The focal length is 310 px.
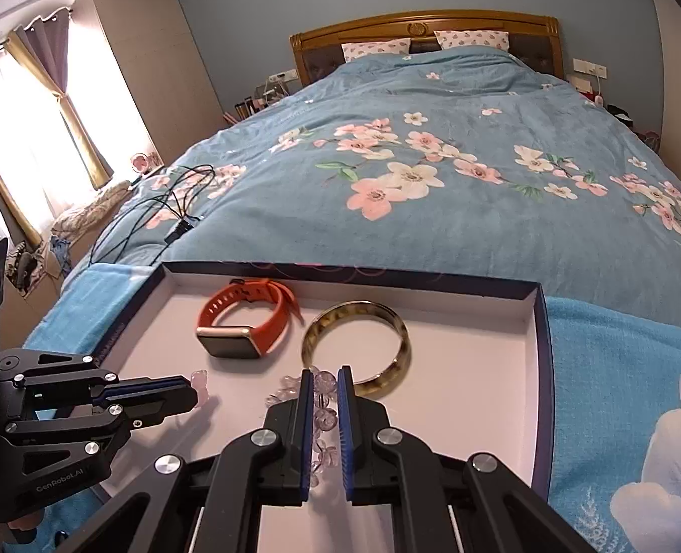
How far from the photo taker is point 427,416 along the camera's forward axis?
137 mm

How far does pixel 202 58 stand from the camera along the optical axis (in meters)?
2.07

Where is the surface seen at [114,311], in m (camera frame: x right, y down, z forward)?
(-0.234, 0.032, 0.257)

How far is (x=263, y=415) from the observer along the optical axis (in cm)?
15.5

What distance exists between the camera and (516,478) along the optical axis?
0.06 meters

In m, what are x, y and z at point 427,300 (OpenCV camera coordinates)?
(0.050, 0.013, 0.174)

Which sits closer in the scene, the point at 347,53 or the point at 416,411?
the point at 416,411

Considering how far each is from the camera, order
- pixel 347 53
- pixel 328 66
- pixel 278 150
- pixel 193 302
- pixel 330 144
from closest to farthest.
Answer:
pixel 193 302
pixel 330 144
pixel 278 150
pixel 347 53
pixel 328 66

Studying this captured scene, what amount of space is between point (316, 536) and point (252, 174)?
58.0 centimetres

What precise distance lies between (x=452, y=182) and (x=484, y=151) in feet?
0.75

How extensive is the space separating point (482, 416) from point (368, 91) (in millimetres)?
1100

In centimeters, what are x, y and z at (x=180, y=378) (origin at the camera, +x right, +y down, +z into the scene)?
(-9.1, 5.7, 15.2)

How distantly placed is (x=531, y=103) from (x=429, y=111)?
0.45 metres

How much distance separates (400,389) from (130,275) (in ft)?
1.12

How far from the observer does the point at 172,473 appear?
0.183 ft

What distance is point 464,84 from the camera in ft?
3.52

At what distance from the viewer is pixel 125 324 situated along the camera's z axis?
0.21 m

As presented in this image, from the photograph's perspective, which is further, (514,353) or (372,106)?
(372,106)

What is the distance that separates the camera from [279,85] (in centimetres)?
208.3

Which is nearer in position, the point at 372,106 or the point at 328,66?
the point at 372,106

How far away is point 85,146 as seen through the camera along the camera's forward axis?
1599mm

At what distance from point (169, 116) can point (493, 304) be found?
267.3 cm

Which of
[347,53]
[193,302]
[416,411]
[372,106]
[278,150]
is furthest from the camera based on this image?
[347,53]
